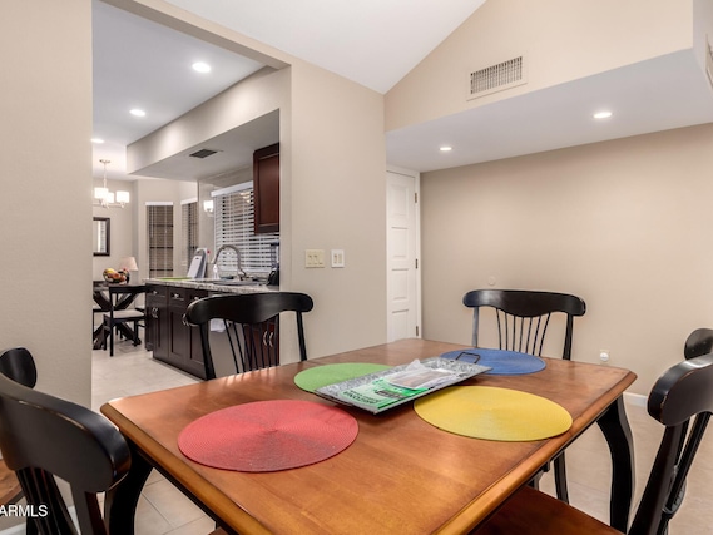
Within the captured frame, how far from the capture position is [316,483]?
70cm

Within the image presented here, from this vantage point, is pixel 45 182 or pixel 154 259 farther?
pixel 154 259

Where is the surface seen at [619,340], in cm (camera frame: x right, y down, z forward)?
(217, 60, 350)

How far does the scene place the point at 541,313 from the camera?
2.00 meters

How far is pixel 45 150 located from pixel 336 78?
186 cm

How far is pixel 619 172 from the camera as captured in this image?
11.4 feet

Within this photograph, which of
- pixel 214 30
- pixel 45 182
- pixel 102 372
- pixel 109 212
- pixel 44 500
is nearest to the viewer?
pixel 44 500

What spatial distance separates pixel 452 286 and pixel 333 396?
3763 mm

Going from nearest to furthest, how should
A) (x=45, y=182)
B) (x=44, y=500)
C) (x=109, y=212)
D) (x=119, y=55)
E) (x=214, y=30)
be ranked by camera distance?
1. (x=44, y=500)
2. (x=45, y=182)
3. (x=214, y=30)
4. (x=119, y=55)
5. (x=109, y=212)

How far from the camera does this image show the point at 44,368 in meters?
1.81

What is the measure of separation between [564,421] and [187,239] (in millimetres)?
7324

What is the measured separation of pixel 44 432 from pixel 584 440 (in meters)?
3.01

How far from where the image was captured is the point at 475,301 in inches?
85.0

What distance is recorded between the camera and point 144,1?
6.89 ft

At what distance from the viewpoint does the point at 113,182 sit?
762cm

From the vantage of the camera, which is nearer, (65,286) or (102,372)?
(65,286)

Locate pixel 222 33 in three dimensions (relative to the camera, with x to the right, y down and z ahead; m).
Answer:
(-0.75, -1.32, 2.40)

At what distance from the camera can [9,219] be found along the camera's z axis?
1719mm

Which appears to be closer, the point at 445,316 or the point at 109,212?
the point at 445,316

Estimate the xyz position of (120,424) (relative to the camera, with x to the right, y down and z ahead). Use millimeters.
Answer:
(-539, 359, 983)

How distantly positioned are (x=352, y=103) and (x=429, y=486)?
2.88m

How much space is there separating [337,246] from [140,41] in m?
1.82

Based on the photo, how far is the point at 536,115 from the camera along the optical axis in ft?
9.58
